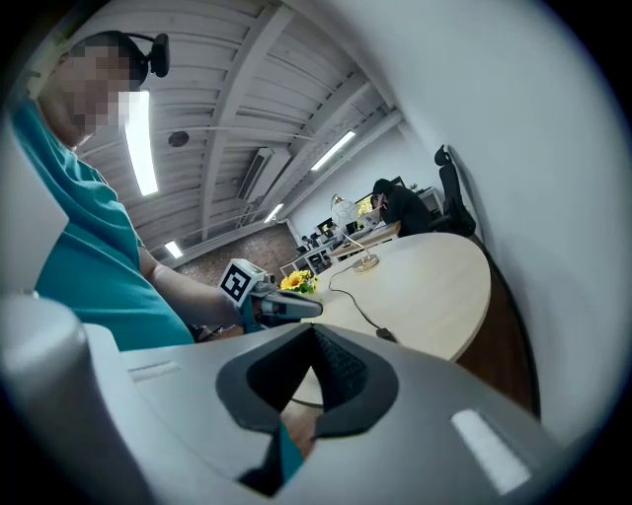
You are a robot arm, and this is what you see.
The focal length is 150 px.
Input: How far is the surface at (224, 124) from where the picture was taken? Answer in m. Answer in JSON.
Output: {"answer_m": 1.55}
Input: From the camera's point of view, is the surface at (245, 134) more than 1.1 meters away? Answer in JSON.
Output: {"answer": true}
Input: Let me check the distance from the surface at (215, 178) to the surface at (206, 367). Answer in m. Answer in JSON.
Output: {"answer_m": 3.24}
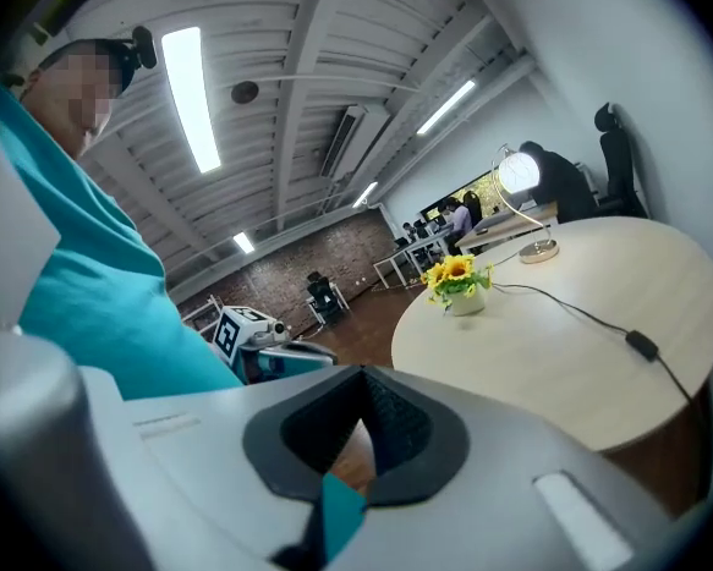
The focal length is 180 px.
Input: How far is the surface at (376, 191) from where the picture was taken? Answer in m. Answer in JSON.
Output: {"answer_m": 4.38}
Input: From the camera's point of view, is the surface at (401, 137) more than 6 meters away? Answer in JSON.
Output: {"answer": false}
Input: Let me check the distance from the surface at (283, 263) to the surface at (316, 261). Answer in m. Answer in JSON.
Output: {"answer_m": 0.83}
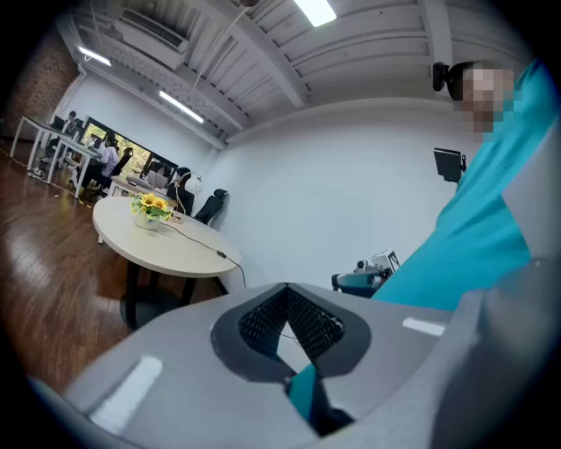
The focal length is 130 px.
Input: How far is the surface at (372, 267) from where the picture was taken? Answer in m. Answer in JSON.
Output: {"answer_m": 0.27}
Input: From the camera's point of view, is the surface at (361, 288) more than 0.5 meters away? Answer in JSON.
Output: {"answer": false}
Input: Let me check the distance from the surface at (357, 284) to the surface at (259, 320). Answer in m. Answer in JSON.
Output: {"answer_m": 0.23}
